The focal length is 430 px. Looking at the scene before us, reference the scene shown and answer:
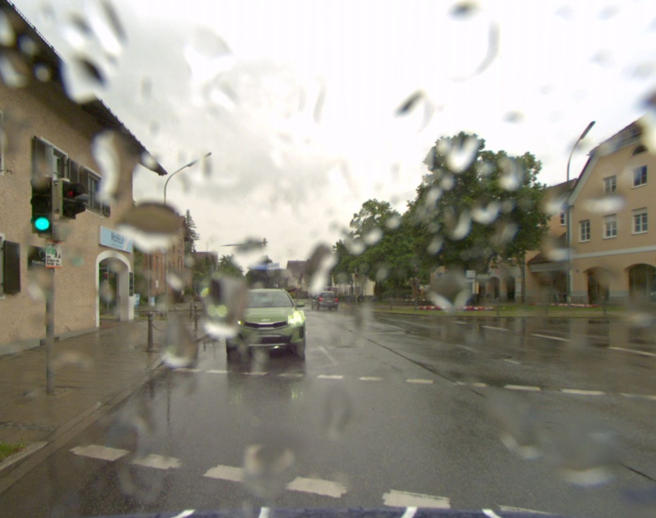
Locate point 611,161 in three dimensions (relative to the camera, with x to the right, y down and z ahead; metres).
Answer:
(19.65, -6.69, 34.76)

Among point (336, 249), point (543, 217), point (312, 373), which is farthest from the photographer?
point (336, 249)

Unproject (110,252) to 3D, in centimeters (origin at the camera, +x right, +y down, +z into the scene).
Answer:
(-773, -22, 1434)

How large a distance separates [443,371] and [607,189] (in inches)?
1285

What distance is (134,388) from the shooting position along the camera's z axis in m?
6.87

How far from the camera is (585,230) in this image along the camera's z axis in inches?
1473

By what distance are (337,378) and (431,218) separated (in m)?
27.4

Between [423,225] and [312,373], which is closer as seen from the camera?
[312,373]

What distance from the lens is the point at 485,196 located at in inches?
1343

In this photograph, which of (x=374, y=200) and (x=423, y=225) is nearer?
(x=423, y=225)

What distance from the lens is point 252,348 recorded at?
903 cm

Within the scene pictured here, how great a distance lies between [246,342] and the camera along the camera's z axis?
885 centimetres

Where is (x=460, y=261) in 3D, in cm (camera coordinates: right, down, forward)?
(933, 31, 3364)

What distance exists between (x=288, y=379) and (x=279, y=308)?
3895 millimetres

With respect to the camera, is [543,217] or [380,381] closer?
[380,381]

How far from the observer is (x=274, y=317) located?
370 inches

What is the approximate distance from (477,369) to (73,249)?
10916 millimetres

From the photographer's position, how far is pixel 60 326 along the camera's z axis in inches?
423

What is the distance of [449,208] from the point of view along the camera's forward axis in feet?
112

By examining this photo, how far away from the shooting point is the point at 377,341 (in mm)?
12860

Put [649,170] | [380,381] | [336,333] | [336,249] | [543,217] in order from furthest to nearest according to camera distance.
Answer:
[336,249] → [543,217] → [649,170] → [336,333] → [380,381]

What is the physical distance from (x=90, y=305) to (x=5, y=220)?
15.0 ft

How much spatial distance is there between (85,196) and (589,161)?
35.8 metres
